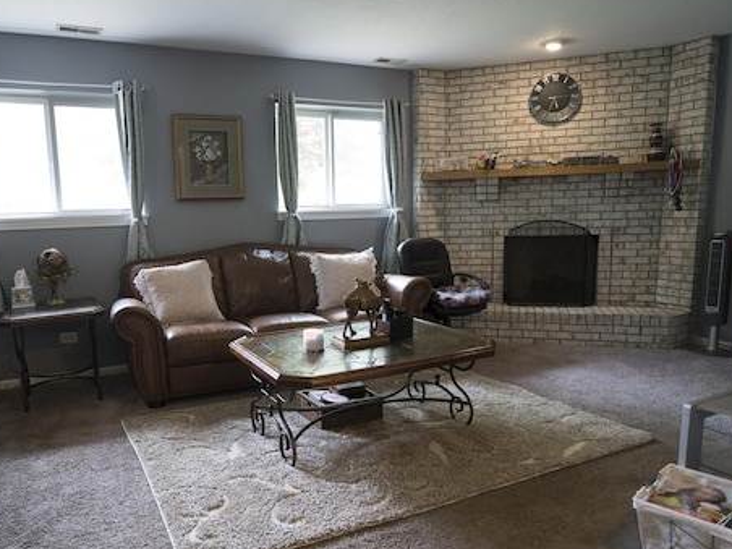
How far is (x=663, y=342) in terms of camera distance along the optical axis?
5065 millimetres

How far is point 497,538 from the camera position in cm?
216

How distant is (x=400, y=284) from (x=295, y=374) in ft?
6.90

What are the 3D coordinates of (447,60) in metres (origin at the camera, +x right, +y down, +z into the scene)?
(0.71, -1.89, 5.27)

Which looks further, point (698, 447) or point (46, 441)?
point (46, 441)

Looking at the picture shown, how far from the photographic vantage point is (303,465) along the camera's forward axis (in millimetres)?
2699

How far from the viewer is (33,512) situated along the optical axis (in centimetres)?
225

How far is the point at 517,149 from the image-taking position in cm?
562

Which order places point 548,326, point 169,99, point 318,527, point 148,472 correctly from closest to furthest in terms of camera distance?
point 318,527
point 148,472
point 169,99
point 548,326

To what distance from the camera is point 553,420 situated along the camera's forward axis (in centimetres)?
331

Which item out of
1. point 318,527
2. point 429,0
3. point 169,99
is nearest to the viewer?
point 318,527

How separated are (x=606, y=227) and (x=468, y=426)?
10.2ft

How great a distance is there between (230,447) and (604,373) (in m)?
2.82

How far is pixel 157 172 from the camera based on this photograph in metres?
4.42

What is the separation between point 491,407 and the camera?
138 inches

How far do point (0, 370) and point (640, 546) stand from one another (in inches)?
159

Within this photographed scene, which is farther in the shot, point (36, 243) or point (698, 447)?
point (36, 243)

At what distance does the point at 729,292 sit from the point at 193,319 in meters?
4.22

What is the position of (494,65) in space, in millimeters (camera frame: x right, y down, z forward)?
(1177, -1934, 5572)

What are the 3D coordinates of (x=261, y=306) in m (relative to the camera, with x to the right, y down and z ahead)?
(-0.82, 0.26, 4.43)

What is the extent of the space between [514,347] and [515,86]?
7.94 ft

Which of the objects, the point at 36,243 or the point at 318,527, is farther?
the point at 36,243

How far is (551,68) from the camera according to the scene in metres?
5.49
